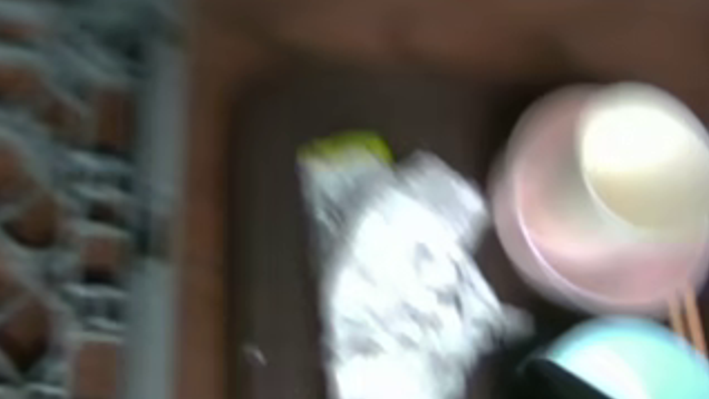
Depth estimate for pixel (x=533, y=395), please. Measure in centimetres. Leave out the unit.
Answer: 10.1
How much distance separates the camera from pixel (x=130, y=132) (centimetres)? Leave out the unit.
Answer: 37.7
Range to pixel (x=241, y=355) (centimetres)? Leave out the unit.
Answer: 37.9
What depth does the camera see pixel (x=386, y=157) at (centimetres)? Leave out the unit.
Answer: 43.2
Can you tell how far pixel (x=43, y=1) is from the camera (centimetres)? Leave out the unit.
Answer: 37.2
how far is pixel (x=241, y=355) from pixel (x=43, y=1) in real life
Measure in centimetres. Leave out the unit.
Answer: 22.1
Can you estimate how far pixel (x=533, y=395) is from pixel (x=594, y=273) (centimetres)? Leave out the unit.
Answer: 32.5
